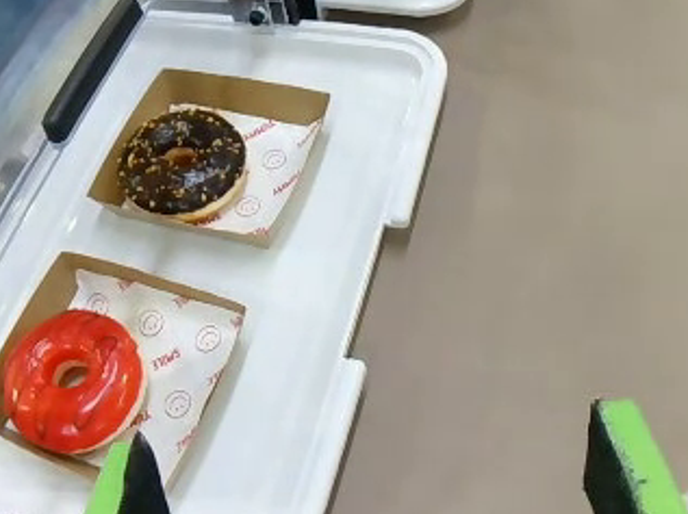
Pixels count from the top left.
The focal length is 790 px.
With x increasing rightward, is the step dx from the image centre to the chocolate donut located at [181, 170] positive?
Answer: no
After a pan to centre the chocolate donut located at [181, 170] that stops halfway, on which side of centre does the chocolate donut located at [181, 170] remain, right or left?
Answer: left
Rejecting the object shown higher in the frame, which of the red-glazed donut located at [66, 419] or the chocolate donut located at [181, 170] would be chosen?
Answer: the red-glazed donut
